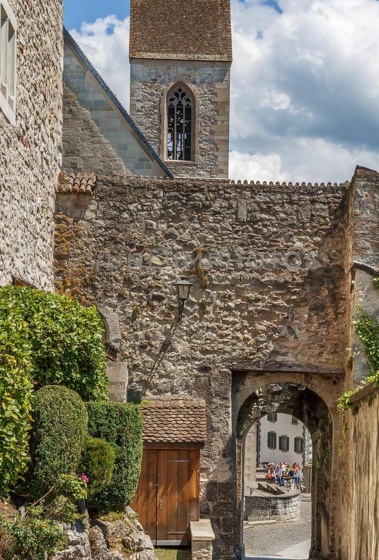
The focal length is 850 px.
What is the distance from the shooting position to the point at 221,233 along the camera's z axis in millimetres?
14311

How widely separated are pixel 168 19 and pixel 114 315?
65.7 ft

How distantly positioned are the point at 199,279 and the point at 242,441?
510 cm

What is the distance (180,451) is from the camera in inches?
538

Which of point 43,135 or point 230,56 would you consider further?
point 230,56

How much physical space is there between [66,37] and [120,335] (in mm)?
5496

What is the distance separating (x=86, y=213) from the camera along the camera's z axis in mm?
14214

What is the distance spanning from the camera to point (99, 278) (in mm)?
14267

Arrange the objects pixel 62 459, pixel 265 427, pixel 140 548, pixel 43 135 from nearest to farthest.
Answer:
pixel 62 459
pixel 140 548
pixel 43 135
pixel 265 427

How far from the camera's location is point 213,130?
3025cm

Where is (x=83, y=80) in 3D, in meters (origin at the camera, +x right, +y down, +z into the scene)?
(-1.95, -3.66, 15.55)

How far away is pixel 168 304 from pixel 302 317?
7.46 feet

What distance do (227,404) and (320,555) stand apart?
463 centimetres

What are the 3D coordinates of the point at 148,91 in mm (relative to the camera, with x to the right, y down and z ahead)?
(-1502, -6831, 30619)

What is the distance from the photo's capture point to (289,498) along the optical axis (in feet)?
94.3

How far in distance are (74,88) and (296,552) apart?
40.8 feet

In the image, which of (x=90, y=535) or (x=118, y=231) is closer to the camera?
(x=90, y=535)

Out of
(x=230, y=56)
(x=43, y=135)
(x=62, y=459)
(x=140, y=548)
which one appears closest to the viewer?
(x=62, y=459)

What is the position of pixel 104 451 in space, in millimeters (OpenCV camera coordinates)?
(-826, 1673, 8351)

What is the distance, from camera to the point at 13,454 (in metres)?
6.63

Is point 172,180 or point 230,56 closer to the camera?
point 172,180

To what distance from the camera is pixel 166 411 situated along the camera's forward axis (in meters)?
14.0

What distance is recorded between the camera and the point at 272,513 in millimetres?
27924
